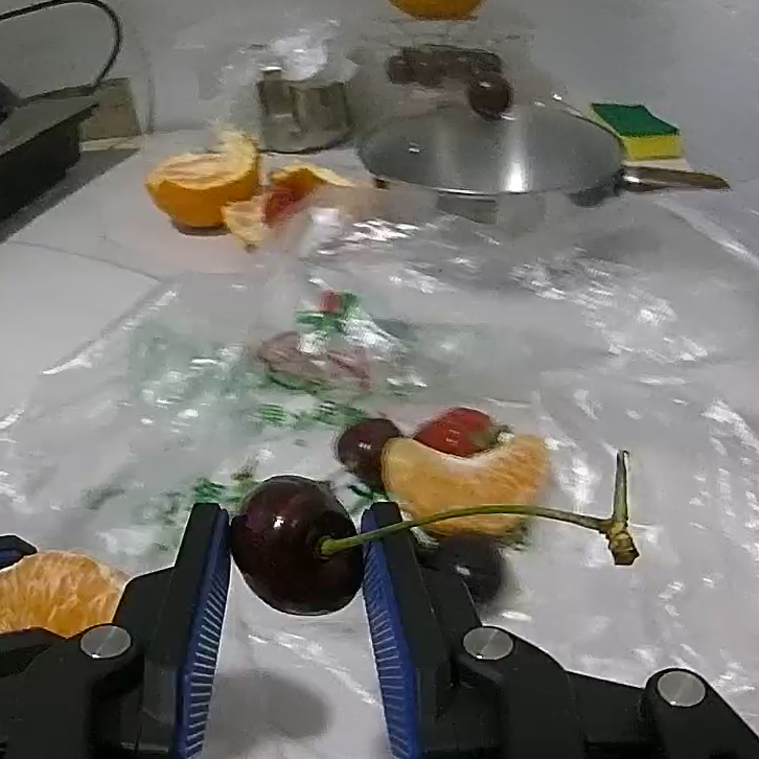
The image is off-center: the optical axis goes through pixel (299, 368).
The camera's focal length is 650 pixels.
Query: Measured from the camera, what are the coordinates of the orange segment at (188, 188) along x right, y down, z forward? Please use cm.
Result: (-7.4, -11.6, 44.5)
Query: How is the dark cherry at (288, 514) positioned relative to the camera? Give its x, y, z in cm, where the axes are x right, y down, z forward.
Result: (-0.1, 2.9, 11.3)
